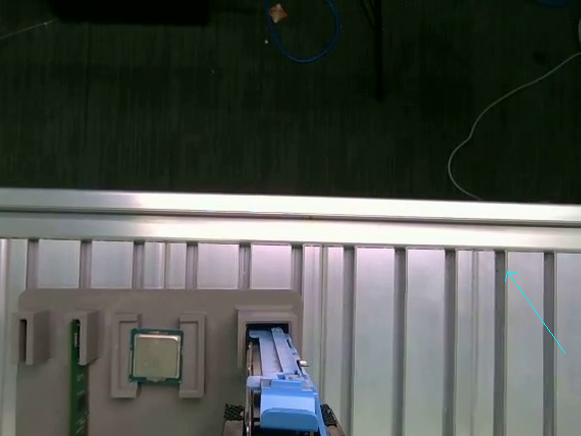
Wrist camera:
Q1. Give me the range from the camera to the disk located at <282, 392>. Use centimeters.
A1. 13.4 centimeters.

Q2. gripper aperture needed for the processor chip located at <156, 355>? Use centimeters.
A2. 3.5 centimeters.

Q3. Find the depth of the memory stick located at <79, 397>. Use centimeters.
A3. 27.7 centimeters.

